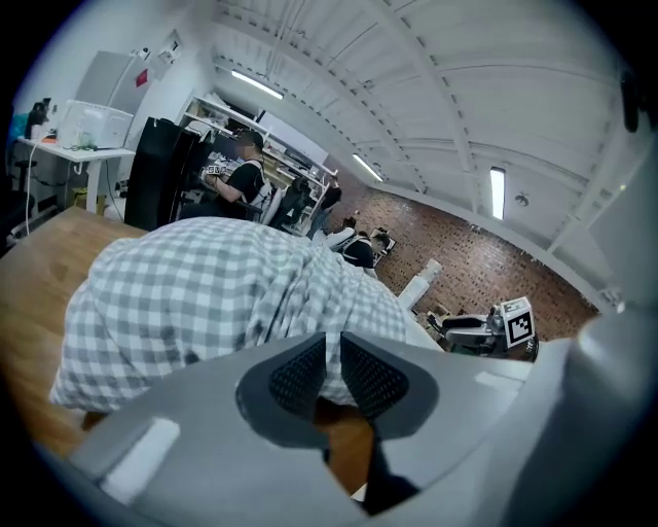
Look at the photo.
If I'm looking through this camera, how far away is point column 249, row 201 in meters? 1.16 m
Please report the distance between the lens and point column 444, row 177. Give it in meters. 2.63 m
Measured from the camera, is point column 421, row 132 farther than point column 429, row 191? (Y/N) N
depth of point column 412, row 161
Give it in meters. 2.86 m
In this picture, how far from the camera is point column 328, row 117 in meters? 2.92 m
